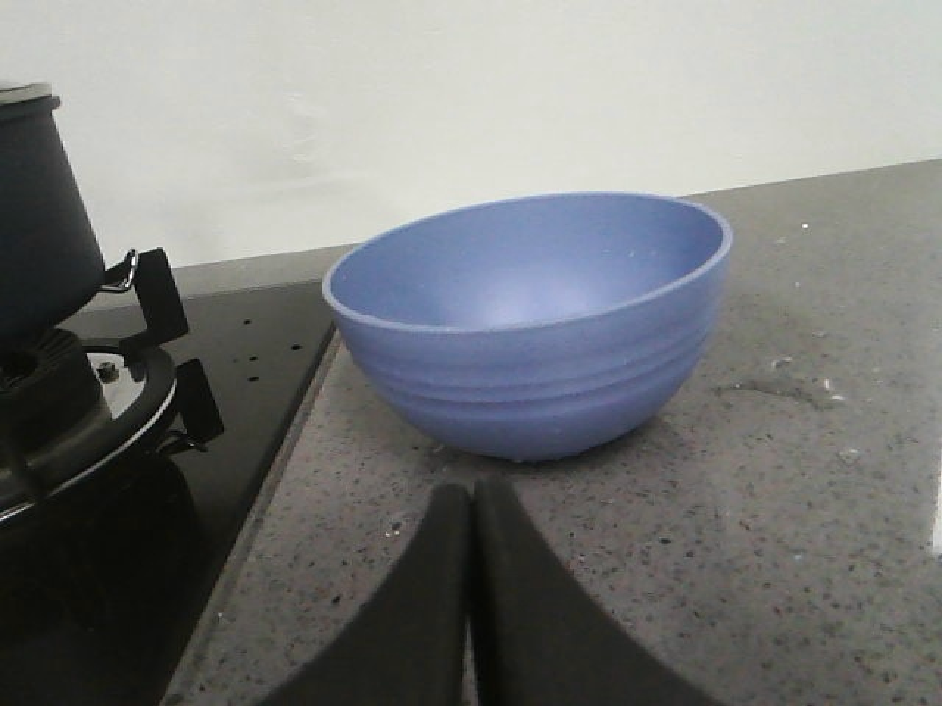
Moving straight along its axis, the tool tip reaches the level of the blue bowl @ (x=524, y=327) after 10 cm.
Relative to the end effector, the blue bowl @ (x=524, y=327) falls on the right.
